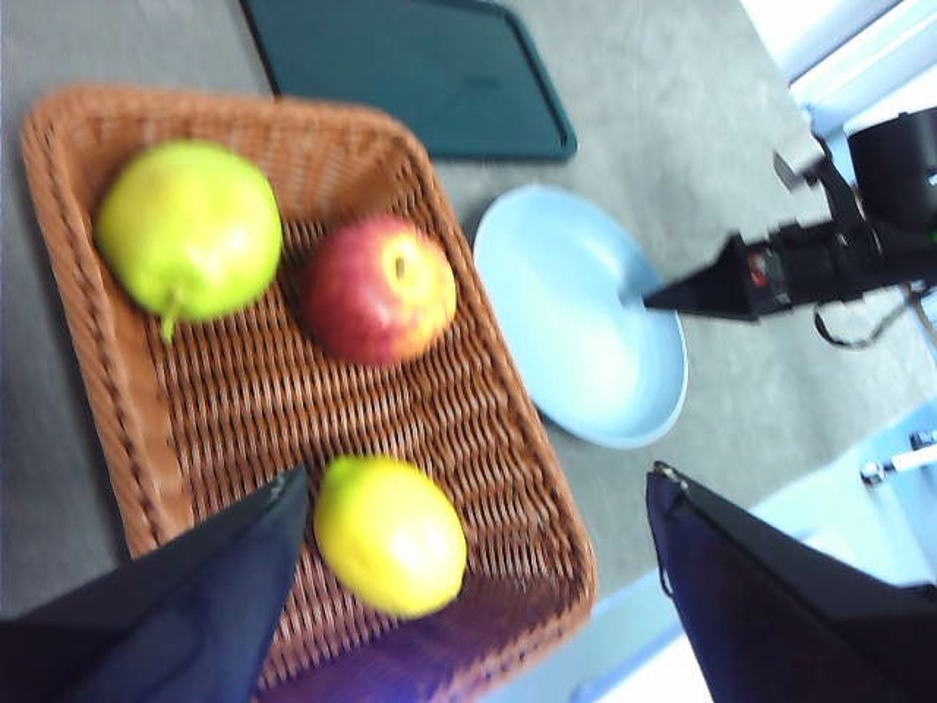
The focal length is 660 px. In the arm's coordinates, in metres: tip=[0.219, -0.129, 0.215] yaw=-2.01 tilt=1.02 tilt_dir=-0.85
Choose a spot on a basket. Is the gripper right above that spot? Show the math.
Basket: pixel (293, 426)
Where the gripper would land: (215, 629)
Gap right in the image ≈ 0.016 m
Gap up in the image ≈ 0.093 m
Image right, in the arm's axes = (cos(yaw), sin(yaw)) = (cos(-2.01), sin(-2.01)) = (-0.425, -0.905)
Image up, in the arm's axes = (-sin(yaw), cos(yaw)) = (0.905, -0.425)
Move = gap right · image right + gap up · image up = 0.016 · (-0.425, -0.905) + 0.093 · (0.905, -0.425) = (0.077, -0.054) m
Target = tip + move = (0.219, -0.129) + (0.077, -0.054) = (0.296, -0.183) m
Length of the move = √(0.077² + (-0.054)²) = 0.094 m
Lined up (within 0.02 m)? 0.094 ≥ 0.02, so no
